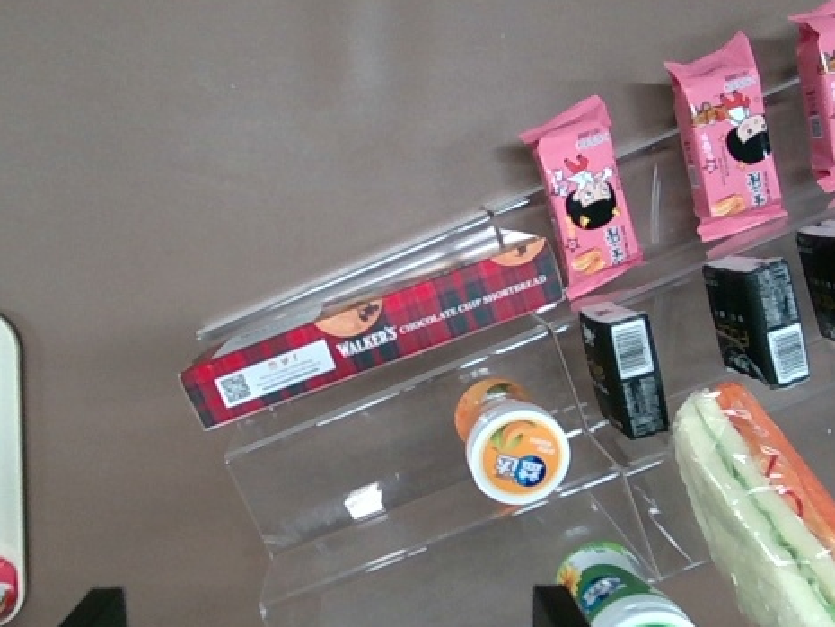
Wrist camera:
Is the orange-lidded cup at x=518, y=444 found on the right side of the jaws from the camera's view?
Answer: yes
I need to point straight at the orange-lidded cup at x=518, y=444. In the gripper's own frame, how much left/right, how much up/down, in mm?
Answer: right: 83 mm, down: 23 mm
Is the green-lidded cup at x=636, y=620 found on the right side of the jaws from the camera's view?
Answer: yes
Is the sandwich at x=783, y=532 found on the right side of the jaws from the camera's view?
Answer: yes
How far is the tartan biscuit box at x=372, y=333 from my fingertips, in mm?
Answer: about 274 mm
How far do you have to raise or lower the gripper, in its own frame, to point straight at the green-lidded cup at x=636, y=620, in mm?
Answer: down: 94 mm
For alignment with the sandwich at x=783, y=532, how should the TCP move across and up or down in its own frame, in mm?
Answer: right: 208 mm, down: 57 mm
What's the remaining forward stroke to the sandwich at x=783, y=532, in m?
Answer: about 0.178 m
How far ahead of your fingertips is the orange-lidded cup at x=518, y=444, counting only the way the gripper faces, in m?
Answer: about 0.216 m
